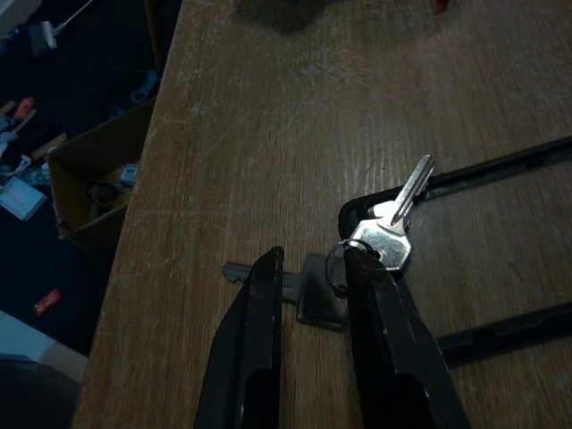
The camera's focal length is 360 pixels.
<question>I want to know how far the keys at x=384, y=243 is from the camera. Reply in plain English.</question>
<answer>The distance from the camera to the keys at x=384, y=243 comes out to 0.141 m.</answer>
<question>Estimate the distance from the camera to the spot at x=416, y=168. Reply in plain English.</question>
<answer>From the lens, the spot at x=416, y=168 is about 0.153 m away.</answer>
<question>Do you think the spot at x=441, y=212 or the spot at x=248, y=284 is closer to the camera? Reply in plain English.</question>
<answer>Between the spot at x=441, y=212 and the spot at x=248, y=284, the one that comes first in depth is the spot at x=248, y=284.</answer>
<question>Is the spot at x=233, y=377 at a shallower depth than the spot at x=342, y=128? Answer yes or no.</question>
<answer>yes</answer>
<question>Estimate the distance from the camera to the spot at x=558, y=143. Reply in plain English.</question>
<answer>Measured from the camera, the spot at x=558, y=143 is 0.146 m away.</answer>
